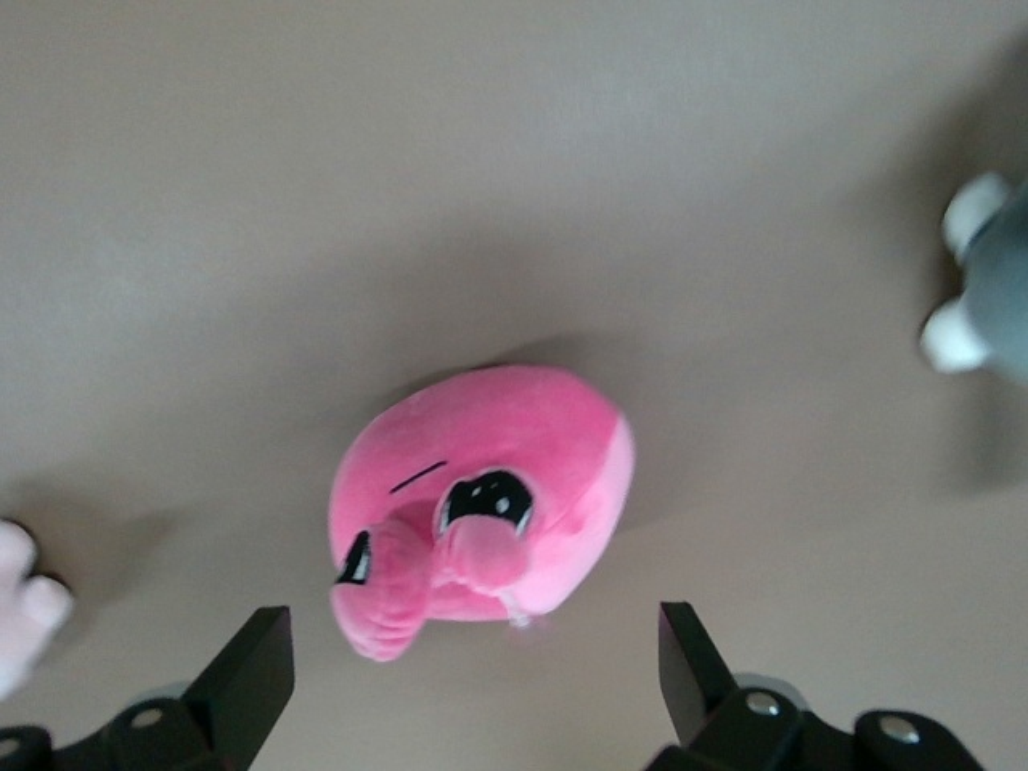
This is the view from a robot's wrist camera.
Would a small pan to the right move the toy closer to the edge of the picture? no
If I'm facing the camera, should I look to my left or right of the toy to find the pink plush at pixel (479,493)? right
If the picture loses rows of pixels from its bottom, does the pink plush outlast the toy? no
